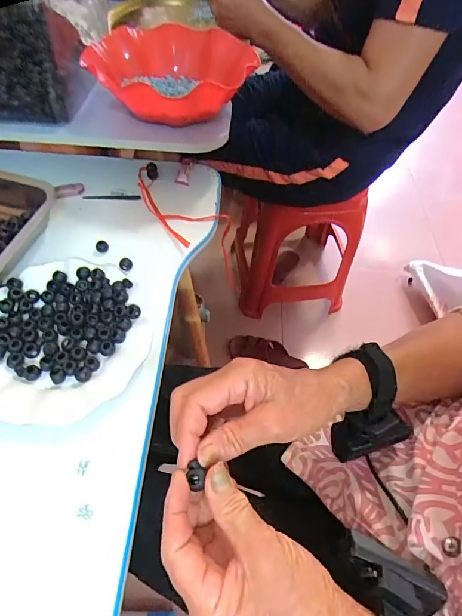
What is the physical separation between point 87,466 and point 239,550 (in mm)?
169

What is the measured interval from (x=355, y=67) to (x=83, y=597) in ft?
2.293

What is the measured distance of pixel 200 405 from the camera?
26.9 centimetres

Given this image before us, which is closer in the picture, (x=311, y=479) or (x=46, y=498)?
(x=46, y=498)

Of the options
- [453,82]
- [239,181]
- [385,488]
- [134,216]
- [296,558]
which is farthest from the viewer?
[239,181]

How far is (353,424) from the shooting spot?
336mm

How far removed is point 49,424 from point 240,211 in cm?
95.5

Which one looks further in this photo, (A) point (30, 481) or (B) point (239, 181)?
(B) point (239, 181)

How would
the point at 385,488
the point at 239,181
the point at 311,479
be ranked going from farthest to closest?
the point at 239,181
the point at 311,479
the point at 385,488

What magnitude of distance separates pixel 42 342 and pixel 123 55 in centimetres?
42.3

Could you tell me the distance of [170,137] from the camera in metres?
0.486

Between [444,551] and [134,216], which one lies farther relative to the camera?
[134,216]

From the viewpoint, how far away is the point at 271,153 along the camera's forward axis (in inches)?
29.95

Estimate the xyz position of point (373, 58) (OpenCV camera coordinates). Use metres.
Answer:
(0.210, -0.367, 0.551)

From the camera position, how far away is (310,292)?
1.108 meters

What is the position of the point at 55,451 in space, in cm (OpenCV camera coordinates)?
(-15.7, 12.8, 33.4)

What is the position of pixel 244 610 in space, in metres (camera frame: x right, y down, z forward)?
(0.008, 0.171, 0.212)

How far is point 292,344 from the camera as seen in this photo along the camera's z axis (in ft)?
4.211

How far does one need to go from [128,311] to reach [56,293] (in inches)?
3.42

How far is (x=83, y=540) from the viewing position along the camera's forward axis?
1.027ft

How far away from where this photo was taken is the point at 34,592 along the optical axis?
0.953ft

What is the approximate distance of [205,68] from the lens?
593mm

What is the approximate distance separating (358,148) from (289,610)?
2.448 feet
